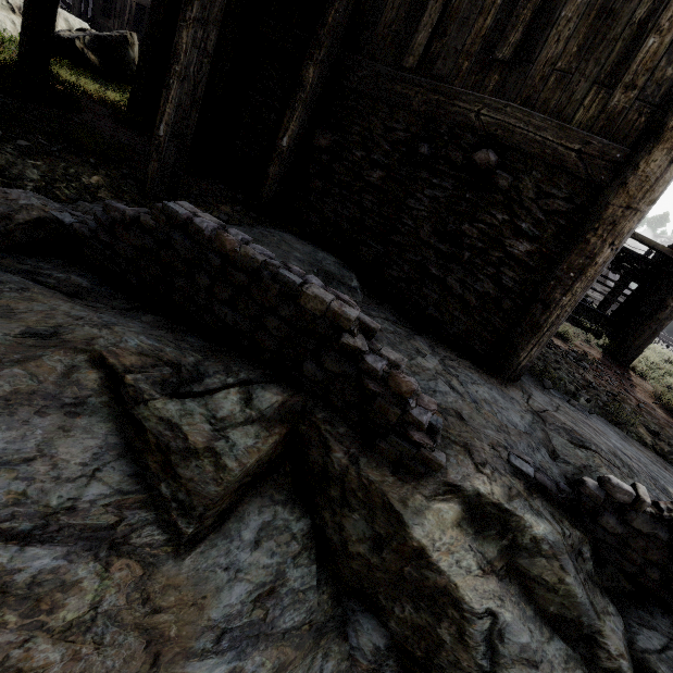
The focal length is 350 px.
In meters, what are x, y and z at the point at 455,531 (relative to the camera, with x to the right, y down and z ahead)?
(0.89, 1.46, 2.59)

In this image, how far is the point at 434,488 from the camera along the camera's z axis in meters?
2.65

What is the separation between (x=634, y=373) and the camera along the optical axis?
803cm

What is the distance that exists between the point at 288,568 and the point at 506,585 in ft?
5.35

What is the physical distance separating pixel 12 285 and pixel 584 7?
20.4 feet

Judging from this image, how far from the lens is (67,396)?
2.03 meters

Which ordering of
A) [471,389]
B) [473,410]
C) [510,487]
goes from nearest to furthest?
1. [510,487]
2. [473,410]
3. [471,389]

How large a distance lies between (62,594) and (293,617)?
4.67ft

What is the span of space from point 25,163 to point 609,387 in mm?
9139

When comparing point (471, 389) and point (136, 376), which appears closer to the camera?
point (136, 376)

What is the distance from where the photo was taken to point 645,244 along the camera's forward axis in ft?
26.2

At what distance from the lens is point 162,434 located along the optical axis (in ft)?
6.91

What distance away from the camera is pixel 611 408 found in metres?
5.45

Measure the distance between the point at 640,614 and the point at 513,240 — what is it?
3.96 m

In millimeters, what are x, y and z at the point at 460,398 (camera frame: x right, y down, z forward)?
(1385, 696, 3876)

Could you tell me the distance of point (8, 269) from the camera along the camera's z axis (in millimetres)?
2882

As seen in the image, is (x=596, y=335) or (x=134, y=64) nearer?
(x=596, y=335)

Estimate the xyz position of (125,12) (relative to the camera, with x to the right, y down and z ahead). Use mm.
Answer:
(-8520, -13084, 14183)

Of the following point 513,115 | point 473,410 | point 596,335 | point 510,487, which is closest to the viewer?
point 510,487

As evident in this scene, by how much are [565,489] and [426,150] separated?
4468 millimetres

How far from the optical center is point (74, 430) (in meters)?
2.00

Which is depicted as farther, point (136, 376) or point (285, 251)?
point (285, 251)

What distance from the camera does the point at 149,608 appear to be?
1.91m
